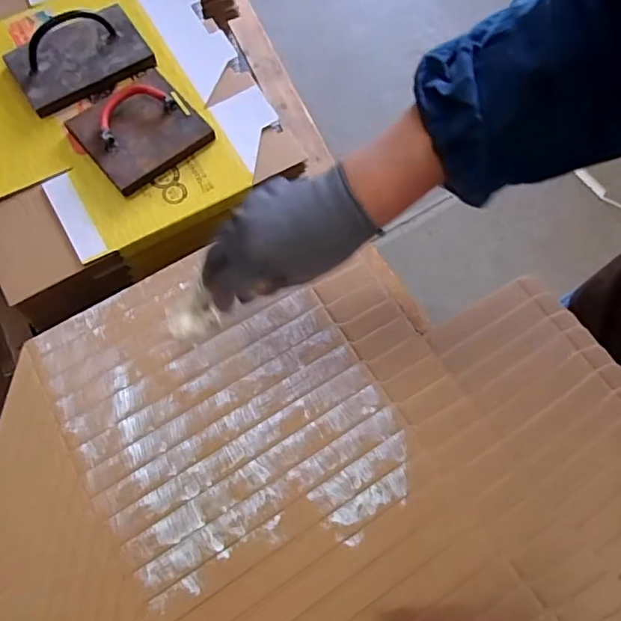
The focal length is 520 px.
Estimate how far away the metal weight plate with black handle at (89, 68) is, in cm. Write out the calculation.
Edge pixels: (16, 82), (134, 26)
Physical size ≈ 23.9 cm
Size in pixels = sqrt((134 - 16)^2 + (82 - 26)^2) = 131 px
Depth = focal length * physical size / size in pixels = 520 * 23.9 / 131 = 94.9 cm
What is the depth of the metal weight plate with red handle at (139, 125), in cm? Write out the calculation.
Edge pixels: (95, 163), (186, 102)
Physical size ≈ 19.5 cm
Size in pixels = sqrt((186 - 95)^2 + (163 - 102)^2) = 110 px
Depth = focal length * physical size / size in pixels = 520 * 19.5 / 110 = 92.2 cm
